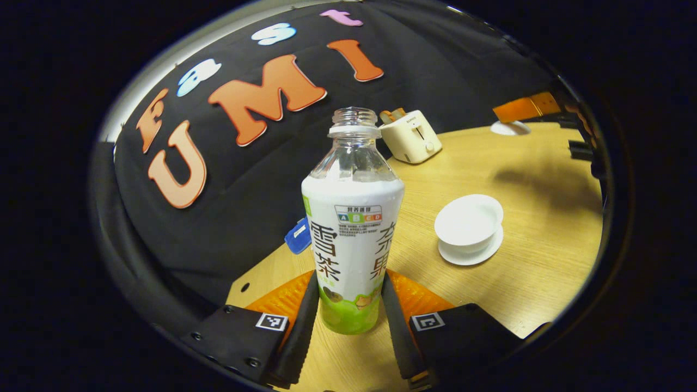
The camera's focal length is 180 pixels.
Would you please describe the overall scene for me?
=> A gripper with orange and black fingers is at a clear plastic drink bottle with a white and green label, above a light wooden surface. Some white dishware and a small kitchen appliance are nearby. Behind them, a dark cloth backdrop is decorated with colourful letters.
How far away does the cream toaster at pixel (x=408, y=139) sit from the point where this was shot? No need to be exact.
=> 0.38 metres
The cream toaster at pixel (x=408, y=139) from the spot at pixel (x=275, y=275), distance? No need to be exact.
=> 0.52 metres
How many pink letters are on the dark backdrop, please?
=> Just one.
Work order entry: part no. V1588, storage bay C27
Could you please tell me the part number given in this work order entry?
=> The part number is V1588.
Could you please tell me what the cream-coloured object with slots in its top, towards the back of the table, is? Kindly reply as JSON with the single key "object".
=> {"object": "toaster"}
